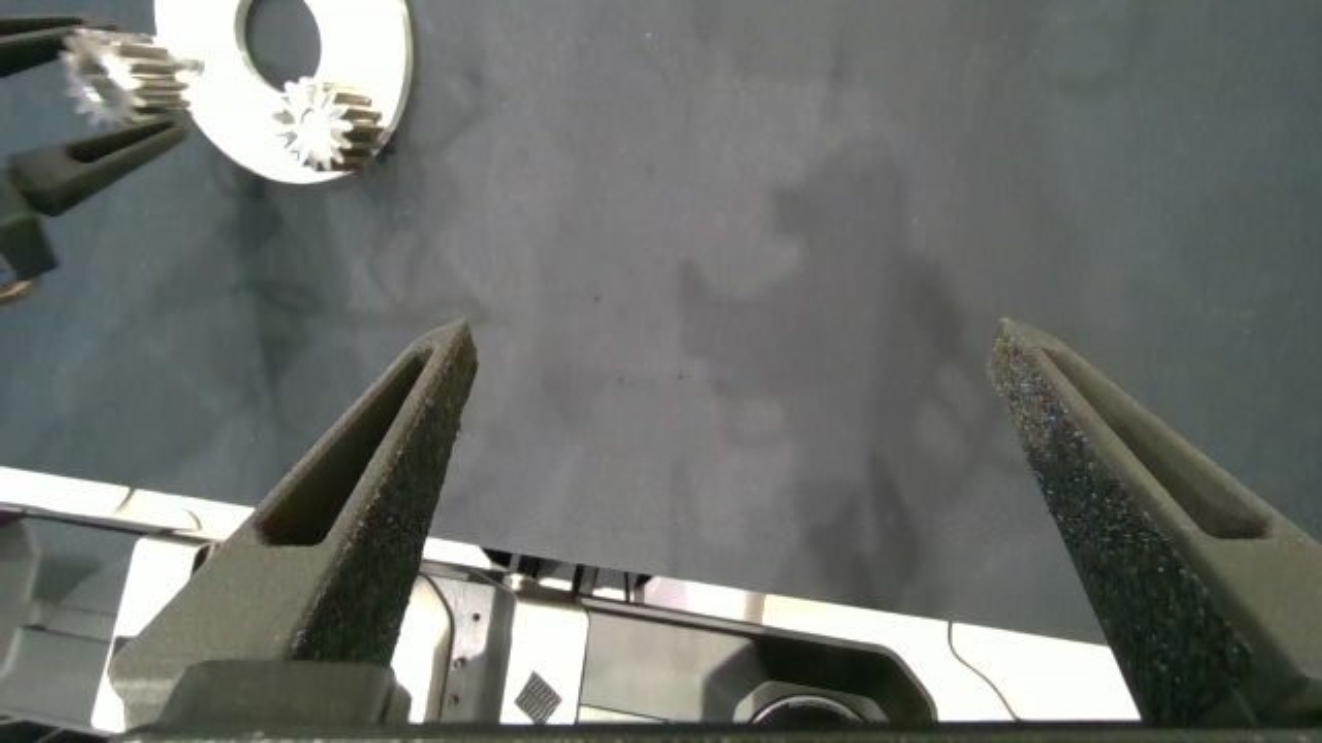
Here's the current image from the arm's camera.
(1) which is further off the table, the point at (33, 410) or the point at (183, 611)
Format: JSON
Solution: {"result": "point at (183, 611)"}
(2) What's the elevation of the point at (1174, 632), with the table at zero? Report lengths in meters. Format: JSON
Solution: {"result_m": 0.247}
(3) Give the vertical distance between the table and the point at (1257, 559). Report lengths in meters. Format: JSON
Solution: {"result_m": 0.247}
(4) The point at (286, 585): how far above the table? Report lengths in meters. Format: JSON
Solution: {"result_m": 0.271}
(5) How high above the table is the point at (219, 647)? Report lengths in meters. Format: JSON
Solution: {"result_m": 0.278}
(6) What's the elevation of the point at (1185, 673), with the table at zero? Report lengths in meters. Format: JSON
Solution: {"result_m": 0.249}
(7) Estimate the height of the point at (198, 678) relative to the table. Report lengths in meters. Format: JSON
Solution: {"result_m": 0.282}
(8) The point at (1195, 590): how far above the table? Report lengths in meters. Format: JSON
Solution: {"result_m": 0.249}
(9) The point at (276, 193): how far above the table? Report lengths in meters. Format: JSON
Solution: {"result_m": 0.000}
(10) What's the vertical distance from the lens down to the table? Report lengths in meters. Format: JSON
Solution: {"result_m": 0.323}
